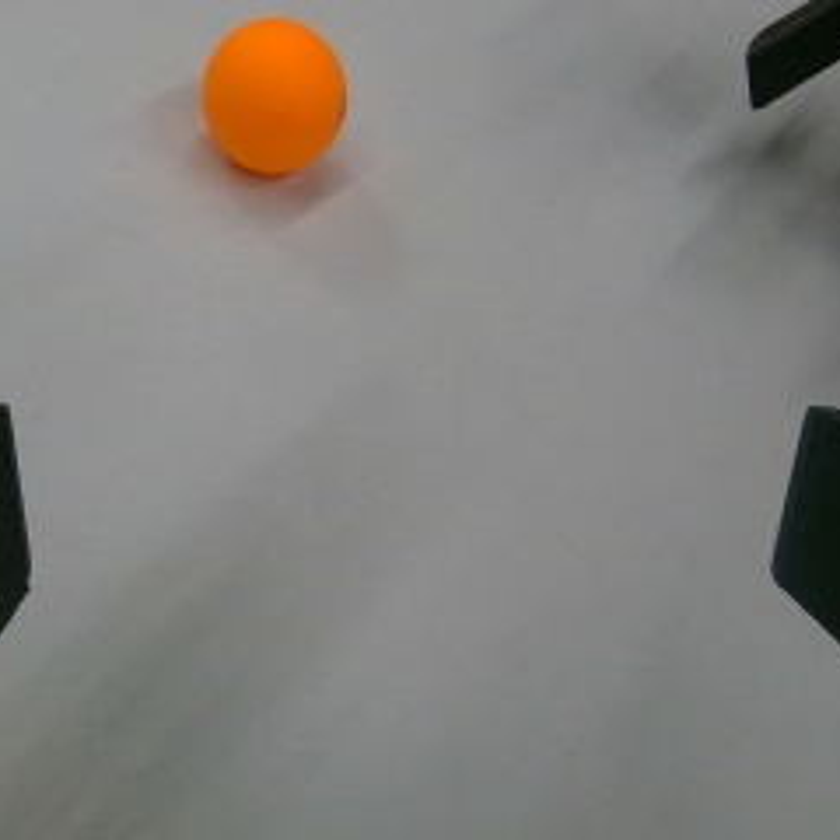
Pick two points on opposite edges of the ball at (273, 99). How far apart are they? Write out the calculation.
True size ≈ 4.0 cm
Opposite edges: (201, 99), (348, 99)
Size in the image = 348 − 201 = 147 px
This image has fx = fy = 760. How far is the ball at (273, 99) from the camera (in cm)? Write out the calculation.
Distance from the camera = focal length × true size ÷ size in the image = 760 × 4.0 ÷ 147 = 20.7 cm
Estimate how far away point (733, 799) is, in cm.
16.1
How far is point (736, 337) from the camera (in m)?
0.23
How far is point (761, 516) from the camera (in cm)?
20.1
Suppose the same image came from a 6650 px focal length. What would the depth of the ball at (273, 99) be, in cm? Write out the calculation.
Distance from the camera = focal length × true size ÷ size in the image = 6650 × 4.0 ÷ 147 = 181.0 cm
